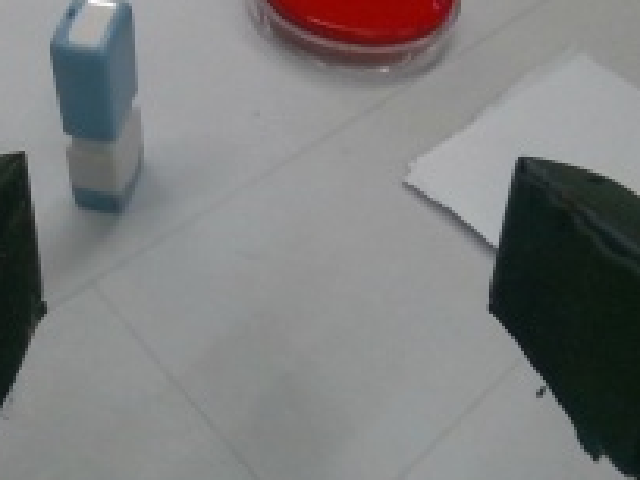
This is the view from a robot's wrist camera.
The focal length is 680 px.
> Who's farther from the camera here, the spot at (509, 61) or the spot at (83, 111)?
the spot at (509, 61)
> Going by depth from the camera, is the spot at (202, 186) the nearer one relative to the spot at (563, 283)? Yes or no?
no
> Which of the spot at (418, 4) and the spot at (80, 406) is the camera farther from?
the spot at (418, 4)
